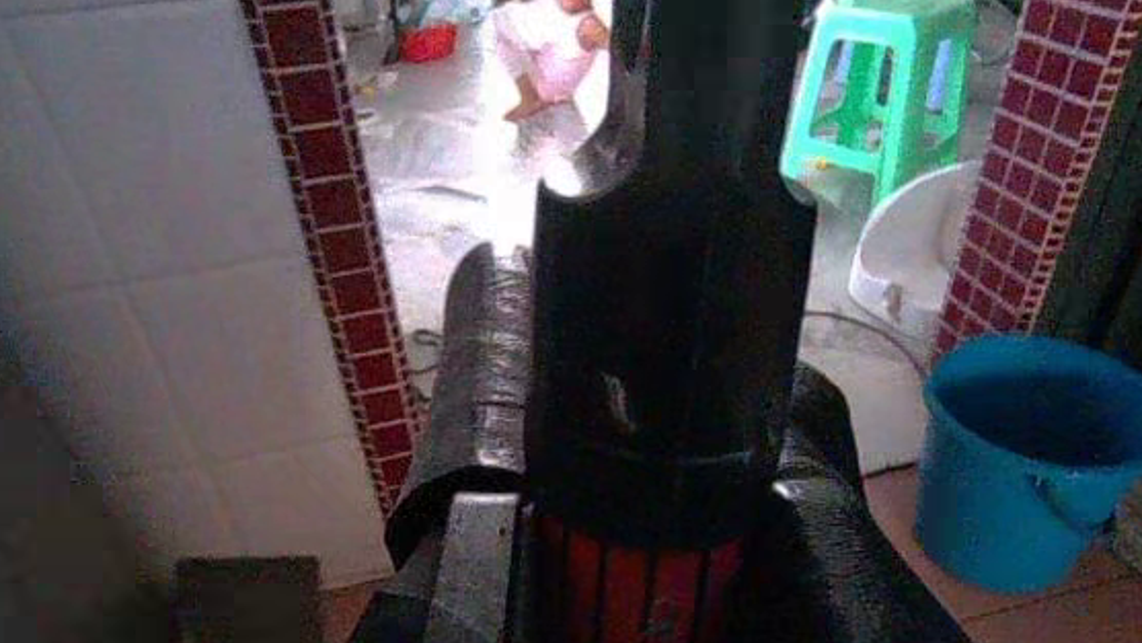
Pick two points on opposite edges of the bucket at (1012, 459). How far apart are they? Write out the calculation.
True span: about 32.2 cm
Edge pixels: (932, 559), (1099, 353)
Apparent span = sqrt((1099 - 932)^2 + (559 - 353)^2) = 265 px
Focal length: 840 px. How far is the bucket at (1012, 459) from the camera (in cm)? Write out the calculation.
Distance = focal length * true span / apparent span = 840 * 32.2 / 265 = 102.1 cm
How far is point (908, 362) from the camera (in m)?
1.422
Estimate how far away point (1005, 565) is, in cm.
101.1
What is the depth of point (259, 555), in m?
1.038
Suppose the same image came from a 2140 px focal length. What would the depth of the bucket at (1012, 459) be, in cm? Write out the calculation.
Distance = focal length * true span / apparent span = 2140 * 32.2 / 265 = 260.0 cm
